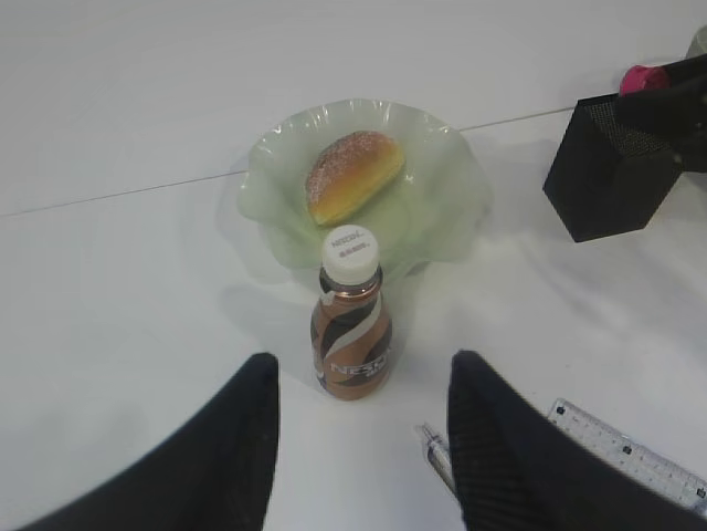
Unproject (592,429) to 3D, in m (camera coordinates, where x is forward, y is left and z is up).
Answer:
(0.403, -0.175, -0.134)

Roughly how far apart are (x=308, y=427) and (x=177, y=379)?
0.11m

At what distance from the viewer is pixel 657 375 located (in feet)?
1.41

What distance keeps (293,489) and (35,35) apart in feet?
2.15

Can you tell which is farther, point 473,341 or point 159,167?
point 159,167

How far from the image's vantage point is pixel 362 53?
67.9 centimetres

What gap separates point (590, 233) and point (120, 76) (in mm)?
549

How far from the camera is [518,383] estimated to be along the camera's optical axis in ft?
1.39

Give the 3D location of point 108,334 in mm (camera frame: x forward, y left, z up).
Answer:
(449, 202, -71)

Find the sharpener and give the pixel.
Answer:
(645,79)

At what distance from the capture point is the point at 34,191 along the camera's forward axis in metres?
0.54

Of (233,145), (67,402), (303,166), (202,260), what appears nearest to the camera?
(67,402)

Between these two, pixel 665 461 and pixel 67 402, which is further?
pixel 67 402

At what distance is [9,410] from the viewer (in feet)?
1.35

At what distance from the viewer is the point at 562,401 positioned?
1.367ft

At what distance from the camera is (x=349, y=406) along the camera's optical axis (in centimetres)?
41.4

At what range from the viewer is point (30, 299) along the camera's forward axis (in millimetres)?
469

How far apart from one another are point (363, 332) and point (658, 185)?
0.29 m
